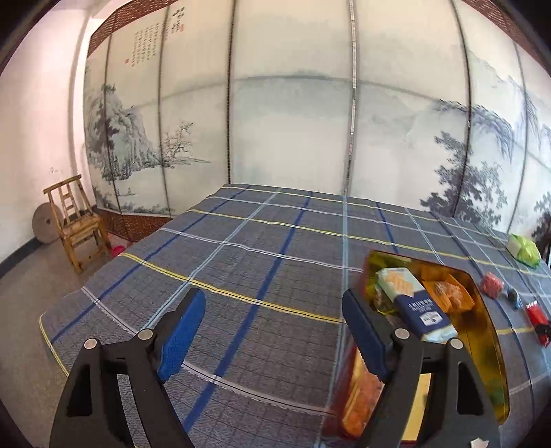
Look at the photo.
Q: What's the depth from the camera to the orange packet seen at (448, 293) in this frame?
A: The camera is separated from the orange packet seen at (448, 293) by 20.6 cm.
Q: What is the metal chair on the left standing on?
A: The chair is wooden, not metal; it's on the floor.
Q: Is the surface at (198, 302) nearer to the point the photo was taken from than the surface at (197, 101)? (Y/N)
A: Y
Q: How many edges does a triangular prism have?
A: Nine
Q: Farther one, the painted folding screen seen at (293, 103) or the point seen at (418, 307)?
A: Given the painted folding screen seen at (293, 103) and the point seen at (418, 307), the farther one from the lens is the painted folding screen.
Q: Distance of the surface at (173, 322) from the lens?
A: The depth of the surface at (173, 322) is 7.8 cm.
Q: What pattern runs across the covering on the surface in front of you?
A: Blue and yellow stripes
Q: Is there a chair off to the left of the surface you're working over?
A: Yes, there is.
